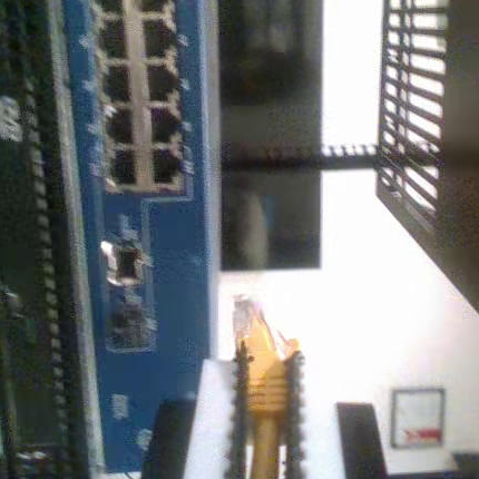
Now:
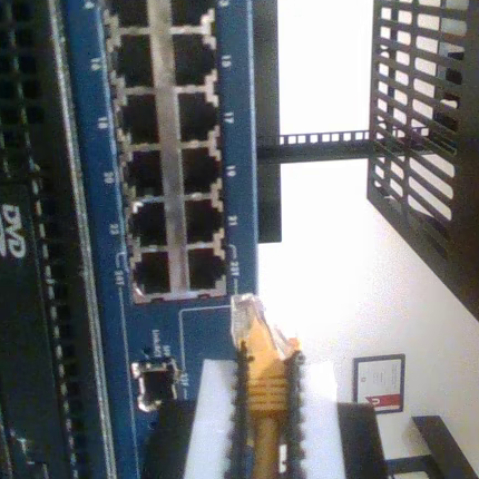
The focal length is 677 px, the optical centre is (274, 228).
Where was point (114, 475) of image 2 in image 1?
[90, 338]
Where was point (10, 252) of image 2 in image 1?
[9, 136]
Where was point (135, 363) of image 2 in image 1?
[109, 243]
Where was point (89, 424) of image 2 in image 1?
[68, 288]
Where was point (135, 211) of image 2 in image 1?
[109, 114]
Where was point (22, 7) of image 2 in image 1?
out of view
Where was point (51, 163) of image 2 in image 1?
[42, 66]
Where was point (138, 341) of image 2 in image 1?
[110, 224]
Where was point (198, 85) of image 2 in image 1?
[159, 13]
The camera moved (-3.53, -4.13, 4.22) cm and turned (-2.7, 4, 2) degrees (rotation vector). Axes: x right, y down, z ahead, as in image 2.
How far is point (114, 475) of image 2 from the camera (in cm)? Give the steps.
In image 1: (90, 338)
Lens distortion: small
With the camera's turn undone = (90, 338) rotated by (2.7, -4, -2) degrees = (43, 315)
Shift in y = 315 − 475 = -160 px
Pixels from centre = 315 − 228 = 87 px
Depth = (focal length × move down − pixels from centre × move ahead) / shift = (677 × (-4.13) − 87 × 4.22) / (-160) = (-2796.01 − 367.14) / (-160) = -3163.15 / (-160) = 19.8 cm
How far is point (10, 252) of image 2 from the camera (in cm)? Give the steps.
In image 1: (9, 136)
Lens distortion: small
With the camera's turn undone = (9, 136) rotated by (2.7, -4, -2) degrees = (-53, 110)
Shift in y = 110 − 252 = -142 px
Pixels from centre = 110 − 228 = -118 px
Depth = (focal length × move down − pixels from centre × move ahead) / shift = (677 × (-4.13) − (-118) × 4.22) / (-142) = (-2796.01 − (-497.96)) / (-142) = -2298.05 / (-142) = 16.2 cm
